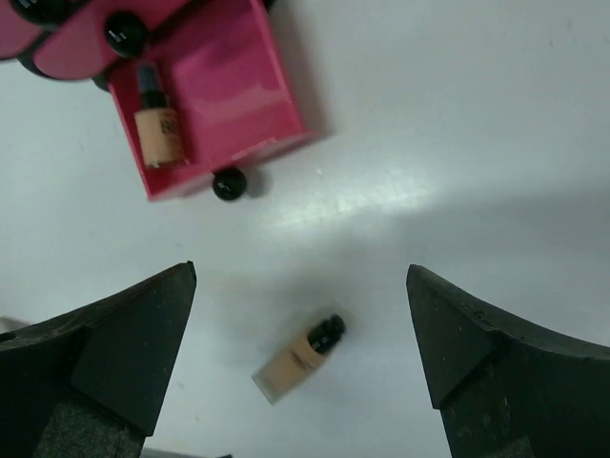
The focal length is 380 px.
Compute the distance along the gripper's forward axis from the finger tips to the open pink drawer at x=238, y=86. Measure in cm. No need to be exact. Looks like 23 cm.
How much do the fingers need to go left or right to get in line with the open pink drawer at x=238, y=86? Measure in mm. Maybe 63 mm left.
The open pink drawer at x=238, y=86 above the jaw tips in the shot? Yes.
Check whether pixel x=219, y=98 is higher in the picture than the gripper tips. Yes.
